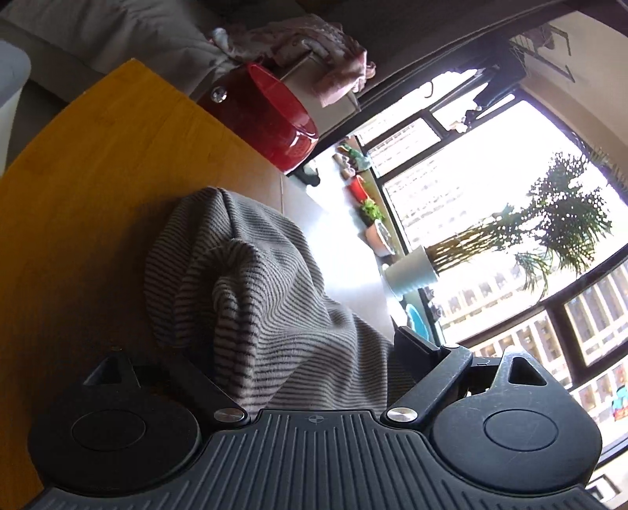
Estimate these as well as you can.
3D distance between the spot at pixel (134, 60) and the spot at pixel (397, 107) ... 400.4 cm
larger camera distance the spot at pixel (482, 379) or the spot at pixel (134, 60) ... the spot at pixel (134, 60)
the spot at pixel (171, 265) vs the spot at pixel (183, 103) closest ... the spot at pixel (171, 265)
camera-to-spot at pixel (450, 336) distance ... 208.7 cm
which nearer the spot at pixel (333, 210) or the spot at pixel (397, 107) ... the spot at pixel (333, 210)
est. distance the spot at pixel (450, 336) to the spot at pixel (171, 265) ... 232.7 cm
